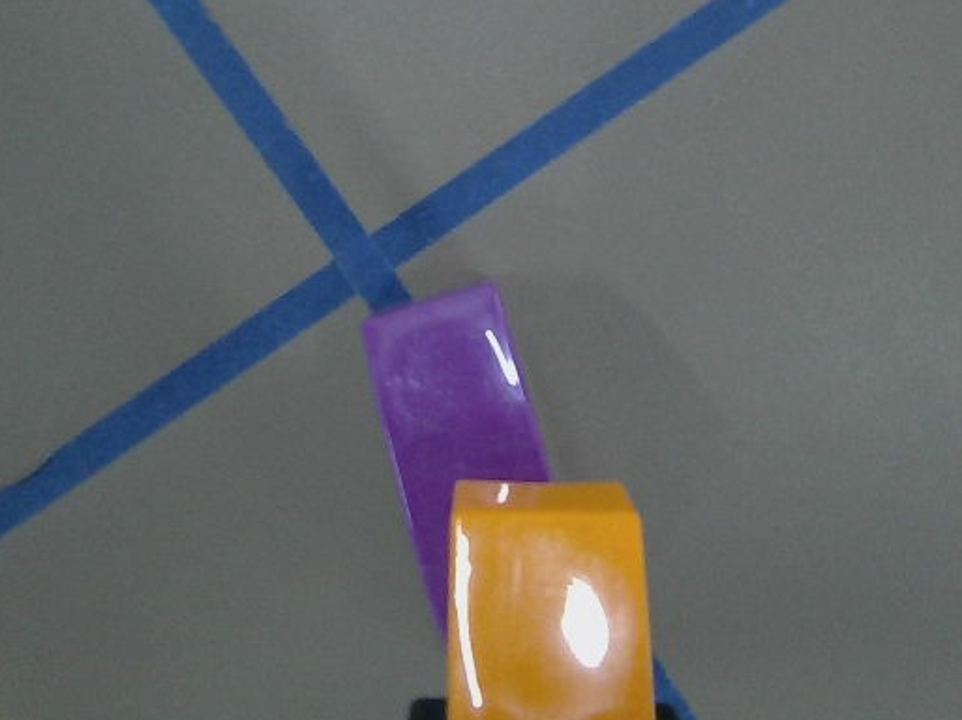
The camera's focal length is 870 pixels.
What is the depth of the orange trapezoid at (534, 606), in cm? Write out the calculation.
Actual span ~ 3.1 cm
Opposite edges: (449, 606), (649, 606)
Span in the image = 649 - 449 = 200 px
Distance = focal length * actual span / span in the image = 870 * 3.1 / 200 = 13.5 cm
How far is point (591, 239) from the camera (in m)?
0.205
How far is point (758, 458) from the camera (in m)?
0.208
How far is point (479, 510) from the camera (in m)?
0.138
